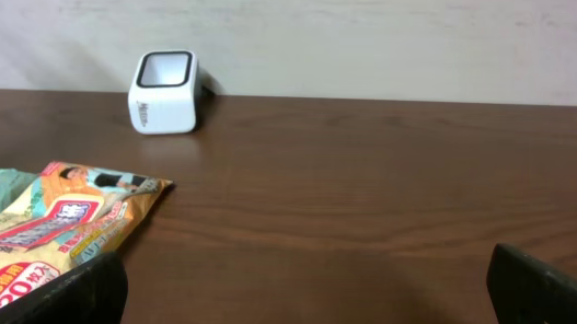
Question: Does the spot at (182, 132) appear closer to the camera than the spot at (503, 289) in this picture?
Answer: No

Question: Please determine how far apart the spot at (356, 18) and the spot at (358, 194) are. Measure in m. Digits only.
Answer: 0.289

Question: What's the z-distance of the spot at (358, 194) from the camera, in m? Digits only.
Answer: 0.379

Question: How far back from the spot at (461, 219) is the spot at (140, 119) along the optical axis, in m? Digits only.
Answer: 0.147

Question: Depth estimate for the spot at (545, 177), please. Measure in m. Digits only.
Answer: 0.391

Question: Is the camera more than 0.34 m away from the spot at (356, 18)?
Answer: Yes

